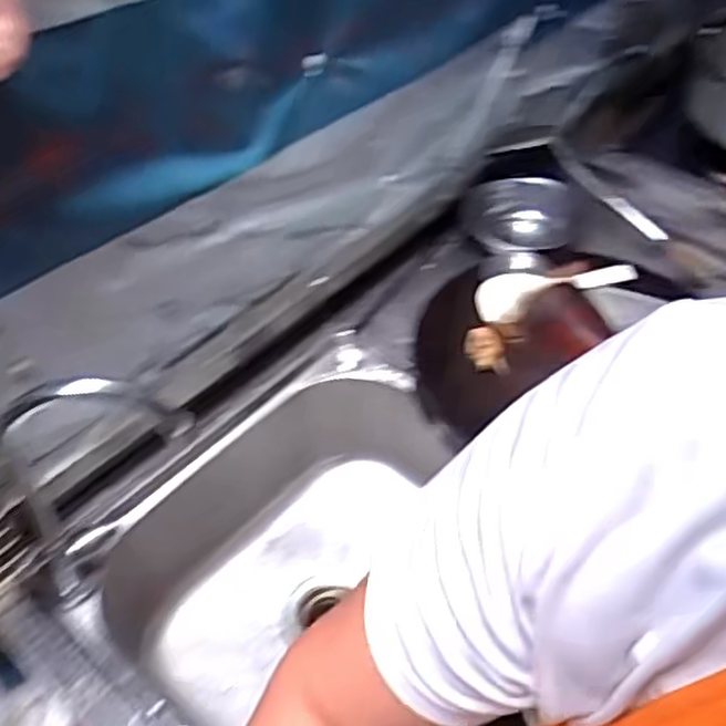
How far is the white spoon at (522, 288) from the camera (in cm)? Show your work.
Edges: (478, 316), (631, 266)
Physical span across the view ≈ 20.7 cm
Span in pixels = sqrt((631 - 478)^2 + (316 - 266)^2) = 161 px
Focal length ≈ 770 px
Distance = focal length * physical span / span in pixels = 770 * 20.7 / 161 = 99.0 cm
